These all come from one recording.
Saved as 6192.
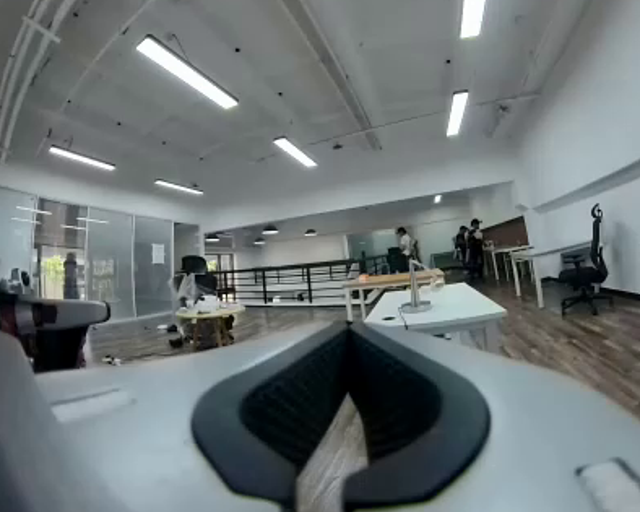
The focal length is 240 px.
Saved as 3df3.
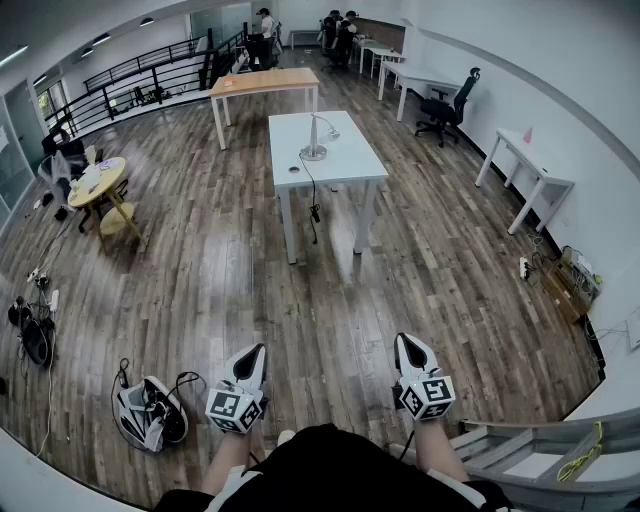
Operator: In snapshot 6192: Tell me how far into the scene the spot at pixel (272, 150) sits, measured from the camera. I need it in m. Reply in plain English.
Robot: Along the camera's viewing axis, the spot at pixel (272, 150) is 5.19 metres out.
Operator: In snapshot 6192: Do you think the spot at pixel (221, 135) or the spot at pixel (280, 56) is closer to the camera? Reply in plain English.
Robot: Measured from the camera, the closer of the spot at pixel (221, 135) and the spot at pixel (280, 56) is the spot at pixel (280, 56).
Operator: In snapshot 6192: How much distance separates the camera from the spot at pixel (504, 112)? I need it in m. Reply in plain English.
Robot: The distance from the camera to the spot at pixel (504, 112) is 2.61 metres.
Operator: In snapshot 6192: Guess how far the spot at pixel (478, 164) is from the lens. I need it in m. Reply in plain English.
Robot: From where the picture was taken, the spot at pixel (478, 164) is about 4.07 metres away.
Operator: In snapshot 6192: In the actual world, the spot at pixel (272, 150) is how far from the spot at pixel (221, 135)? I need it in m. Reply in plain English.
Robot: The estimated distance from the spot at pixel (221, 135) to the spot at pixel (272, 150) is 1.19 metres.
